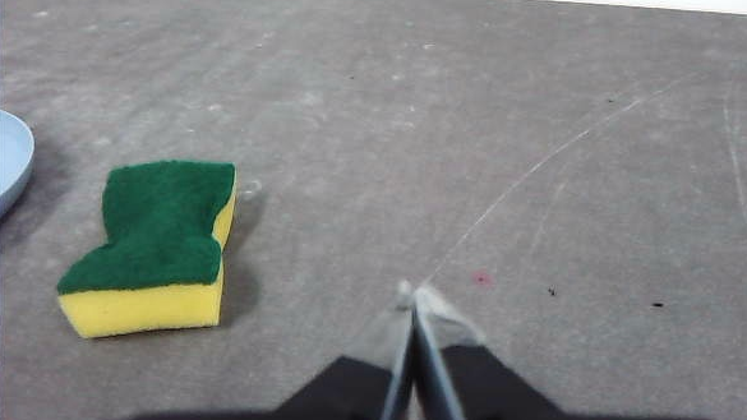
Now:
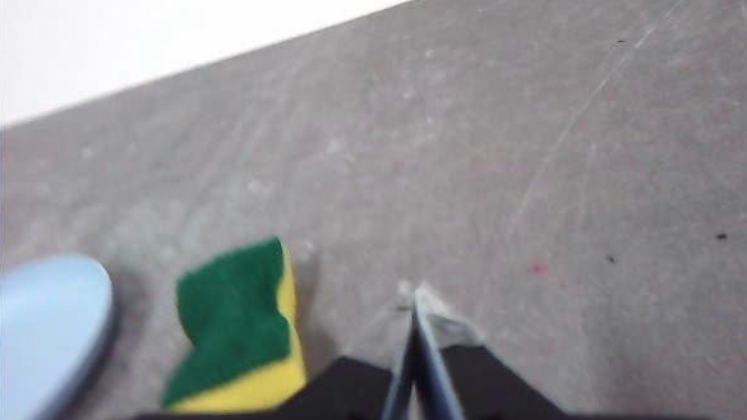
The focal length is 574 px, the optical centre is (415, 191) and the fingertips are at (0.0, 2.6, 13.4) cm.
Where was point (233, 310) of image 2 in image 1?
[164, 219]
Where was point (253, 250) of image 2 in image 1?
[203, 169]
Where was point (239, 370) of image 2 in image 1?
[158, 280]
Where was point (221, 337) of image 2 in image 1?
[144, 241]
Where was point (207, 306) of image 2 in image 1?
[137, 206]
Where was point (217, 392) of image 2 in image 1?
[126, 294]
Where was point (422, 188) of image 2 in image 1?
[388, 168]
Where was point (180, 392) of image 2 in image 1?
[84, 282]
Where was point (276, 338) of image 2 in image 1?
[205, 261]
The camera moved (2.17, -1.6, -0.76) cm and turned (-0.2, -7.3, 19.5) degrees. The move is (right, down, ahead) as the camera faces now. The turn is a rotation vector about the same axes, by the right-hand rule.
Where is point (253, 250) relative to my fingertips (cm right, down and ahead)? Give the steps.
In image 1: (203, 169)
Lens distortion: small
Corrected for the turn = (203, 169) rotated by (0.2, 7.3, -19.5) degrees = (286, 225)
Parallax in x = 286 - 253 = 33 px
Pixels from centre = 286 - 415 = -129 px
Depth = (focal length * move right - pixels from centre * move ahead) / parallax = (574 * 2.17 - (-129) * (-0.76)) / 33 = (1245.58 - 98.04) / 33 = 1147.54 / 33 = 34.8 cm
Right of the camera = (x - centre x) * depth / focal length = (253 - 415) * 34.8 / 574 = -9.8 cm
Down from the camera = (y - centre y) * depth / focal length = (250 - 191) * 34.8 / 574 = 3.6 cm
From the fingertips = (right, down, depth) - fingertips = (-9.8, 3.6, 34.8) - (0.0, 2.6, 13.4) = (-9.8, 1.0, 21.4) cm
If I closed now, would that point be between the fingertips? no
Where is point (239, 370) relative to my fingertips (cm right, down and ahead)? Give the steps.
In image 1: (158, 280)
Lens distortion: small
Corrected for the turn = (158, 280) rotated by (0.2, 7.3, -19.5) degrees = (282, 339)
Parallax in x = 282 - 239 = 43 px
Pixels from centre = 282 - 415 = -133 px
Depth = (focal length * move right - pixels from centre * move ahead) / parallax = (574 * 2.17 - (-133) * (-0.76)) / 43 = (1245.58 - 101.08) / 43 = 1144.5 / 43 = 26.6 cm
Right of the camera = (x - centre x) * depth / focal length = (239 - 415) * 26.6 / 574 = -8.2 cm
Down from the camera = (y - centre y) * depth / focal length = (370 - 191) * 26.6 / 574 = 8.3 cm
From the fingertips = (right, down, depth) - fingertips = (-8.2, 8.3, 26.6) - (0.0, 2.6, 13.4) = (-8.2, 5.7, 13.2) cm
If I closed now, would that point be between the fingertips? no
